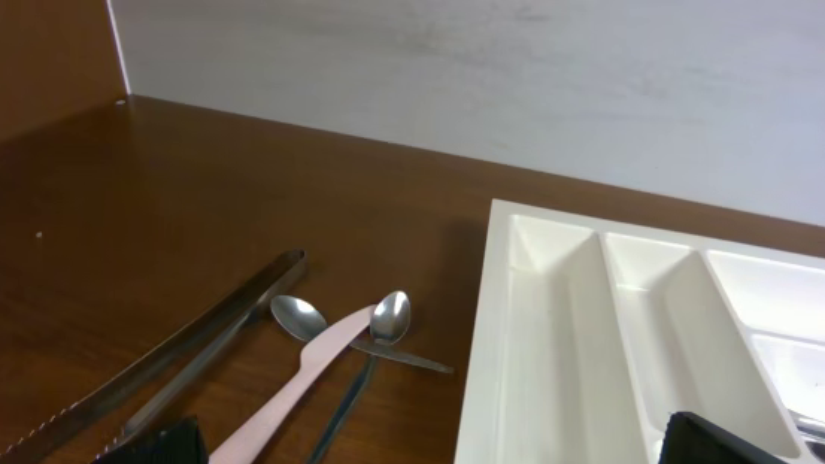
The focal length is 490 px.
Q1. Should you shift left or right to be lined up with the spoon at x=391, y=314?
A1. left

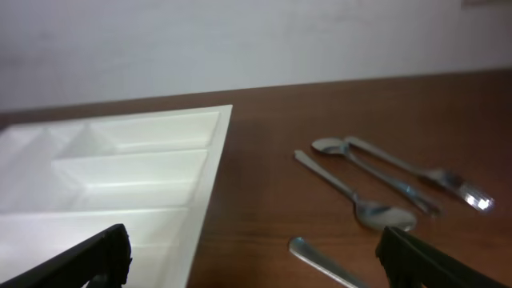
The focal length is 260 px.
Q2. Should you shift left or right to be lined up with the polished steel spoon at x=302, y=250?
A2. right

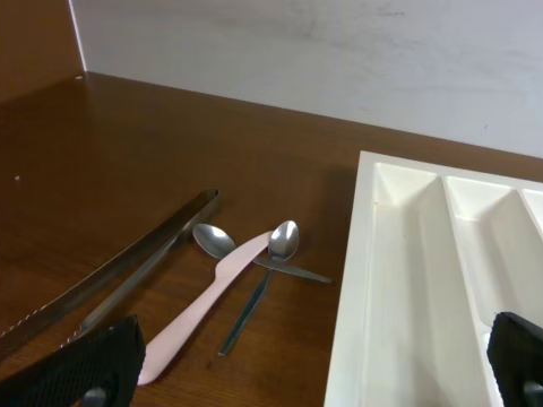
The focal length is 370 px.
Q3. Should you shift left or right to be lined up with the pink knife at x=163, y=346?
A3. left

